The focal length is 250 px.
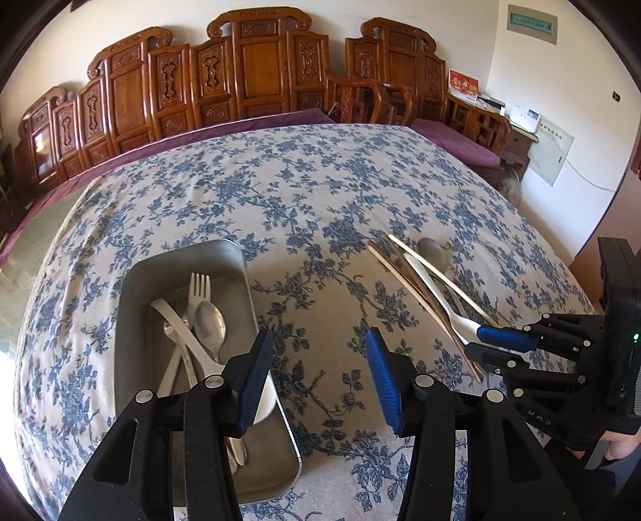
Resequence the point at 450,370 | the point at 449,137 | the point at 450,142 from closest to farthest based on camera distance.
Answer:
the point at 450,370, the point at 450,142, the point at 449,137

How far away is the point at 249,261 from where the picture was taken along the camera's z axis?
267 mm

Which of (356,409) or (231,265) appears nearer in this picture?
(356,409)

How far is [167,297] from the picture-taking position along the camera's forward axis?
0.222m

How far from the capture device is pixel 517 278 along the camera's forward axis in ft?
0.891

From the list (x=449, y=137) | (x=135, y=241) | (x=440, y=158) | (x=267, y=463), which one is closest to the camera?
(x=267, y=463)

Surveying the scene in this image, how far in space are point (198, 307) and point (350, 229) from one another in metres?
0.204

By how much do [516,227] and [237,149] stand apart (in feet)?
1.965

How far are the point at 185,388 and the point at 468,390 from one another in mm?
253

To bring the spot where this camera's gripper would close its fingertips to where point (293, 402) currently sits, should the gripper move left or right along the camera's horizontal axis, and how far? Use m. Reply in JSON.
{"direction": "left", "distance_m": 0.021}

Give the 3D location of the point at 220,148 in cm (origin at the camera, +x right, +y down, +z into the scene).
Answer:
(-22.8, -28.6, 48.0)

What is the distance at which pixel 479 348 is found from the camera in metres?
0.166

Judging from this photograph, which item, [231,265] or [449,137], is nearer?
[231,265]

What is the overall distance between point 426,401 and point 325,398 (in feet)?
0.432

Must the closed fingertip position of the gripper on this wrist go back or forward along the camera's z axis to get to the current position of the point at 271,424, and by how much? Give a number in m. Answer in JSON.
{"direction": "forward", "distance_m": 0.031}

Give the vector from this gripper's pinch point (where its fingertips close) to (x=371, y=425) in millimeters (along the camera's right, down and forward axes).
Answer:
(41, 86, 35)

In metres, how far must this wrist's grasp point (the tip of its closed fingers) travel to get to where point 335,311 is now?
0.103

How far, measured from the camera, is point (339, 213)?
0.329 m

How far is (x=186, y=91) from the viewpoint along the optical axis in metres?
0.820

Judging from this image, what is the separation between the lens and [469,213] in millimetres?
361

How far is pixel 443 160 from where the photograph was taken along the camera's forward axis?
50.8 centimetres

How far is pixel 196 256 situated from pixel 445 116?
5.542 feet

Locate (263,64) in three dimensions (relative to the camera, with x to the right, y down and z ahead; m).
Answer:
(-0.279, -1.020, 0.859)

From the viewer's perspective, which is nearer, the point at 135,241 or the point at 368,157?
the point at 135,241

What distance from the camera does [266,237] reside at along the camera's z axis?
293 mm

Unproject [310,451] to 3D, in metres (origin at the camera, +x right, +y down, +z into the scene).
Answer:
(-0.007, 0.134, 0.151)

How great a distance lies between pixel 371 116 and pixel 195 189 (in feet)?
2.192
